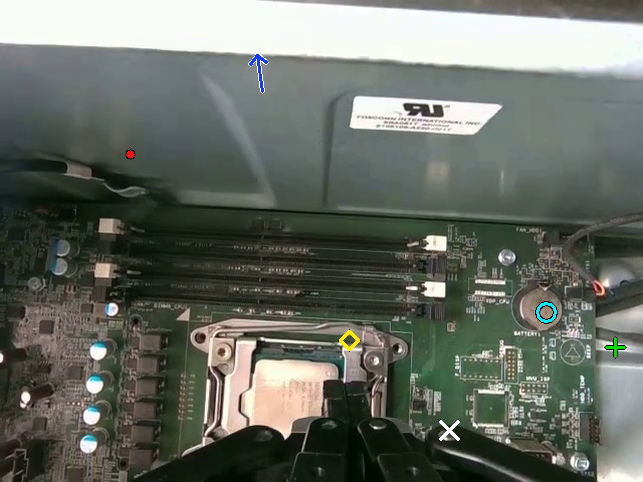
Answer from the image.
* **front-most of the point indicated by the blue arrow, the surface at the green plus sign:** point indicated by the blue arrow
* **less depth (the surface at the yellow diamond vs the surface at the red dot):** surface at the red dot
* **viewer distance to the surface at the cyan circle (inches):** 7
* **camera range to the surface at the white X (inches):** 4
